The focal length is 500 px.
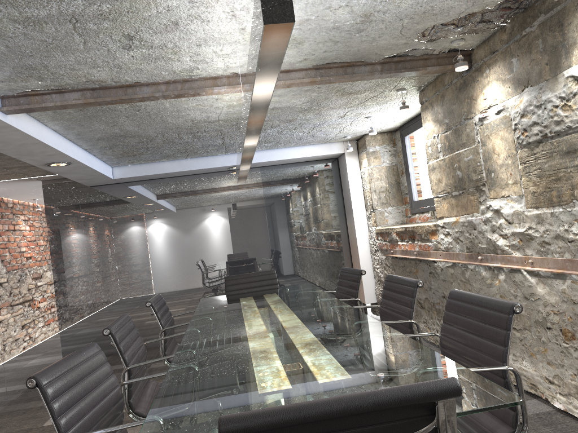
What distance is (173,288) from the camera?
606 centimetres

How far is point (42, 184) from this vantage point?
5.93 meters

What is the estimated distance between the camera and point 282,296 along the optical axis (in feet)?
11.7

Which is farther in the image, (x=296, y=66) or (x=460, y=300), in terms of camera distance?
(x=296, y=66)

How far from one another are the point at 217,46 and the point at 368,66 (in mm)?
1062

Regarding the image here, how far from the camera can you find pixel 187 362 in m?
1.96

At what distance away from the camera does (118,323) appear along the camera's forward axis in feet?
8.08

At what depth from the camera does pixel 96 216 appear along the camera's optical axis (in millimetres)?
5989

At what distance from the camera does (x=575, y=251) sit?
2441mm

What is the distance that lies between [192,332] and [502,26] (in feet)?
7.87

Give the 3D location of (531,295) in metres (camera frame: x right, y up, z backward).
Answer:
(1.39, -0.45, -2.86)

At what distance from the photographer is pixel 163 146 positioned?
488 cm

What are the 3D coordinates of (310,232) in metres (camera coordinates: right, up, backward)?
(0.26, -0.19, -6.26)

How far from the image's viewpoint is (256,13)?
122cm

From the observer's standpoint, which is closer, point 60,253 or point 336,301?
point 336,301

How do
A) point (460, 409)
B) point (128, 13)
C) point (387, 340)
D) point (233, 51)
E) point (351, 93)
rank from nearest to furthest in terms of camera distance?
point (460, 409)
point (387, 340)
point (128, 13)
point (233, 51)
point (351, 93)

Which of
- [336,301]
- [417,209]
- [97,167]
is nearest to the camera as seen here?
[336,301]

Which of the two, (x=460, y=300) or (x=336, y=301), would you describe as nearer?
(x=460, y=300)

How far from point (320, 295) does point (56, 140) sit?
2.31 m

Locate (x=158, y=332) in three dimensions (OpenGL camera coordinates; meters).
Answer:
(-1.57, -1.40, -6.01)

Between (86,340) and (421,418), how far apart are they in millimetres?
5664

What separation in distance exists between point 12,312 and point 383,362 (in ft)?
14.1

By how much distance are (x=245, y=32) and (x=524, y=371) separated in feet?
8.20
